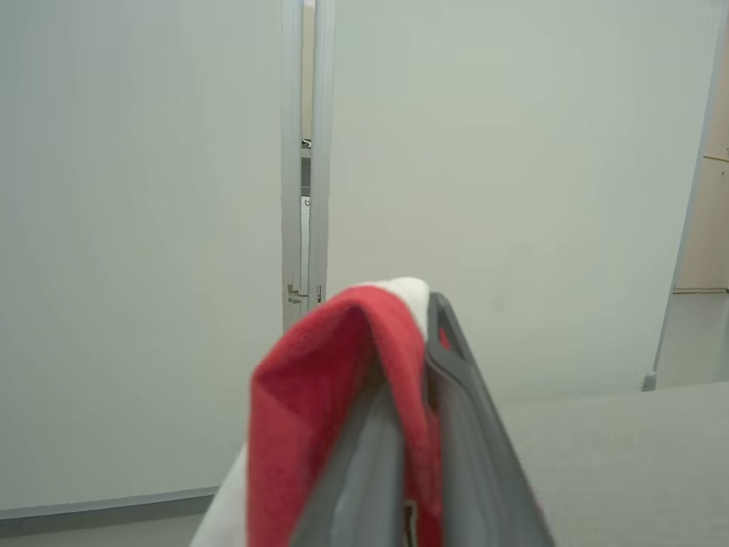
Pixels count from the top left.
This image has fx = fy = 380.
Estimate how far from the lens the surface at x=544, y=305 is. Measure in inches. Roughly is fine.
34in
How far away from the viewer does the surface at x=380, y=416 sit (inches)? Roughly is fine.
3in
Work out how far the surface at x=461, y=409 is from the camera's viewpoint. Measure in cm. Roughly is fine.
7cm
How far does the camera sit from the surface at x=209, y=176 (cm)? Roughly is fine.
68cm
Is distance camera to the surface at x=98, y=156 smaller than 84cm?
yes
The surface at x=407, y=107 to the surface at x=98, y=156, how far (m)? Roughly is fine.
0.53m
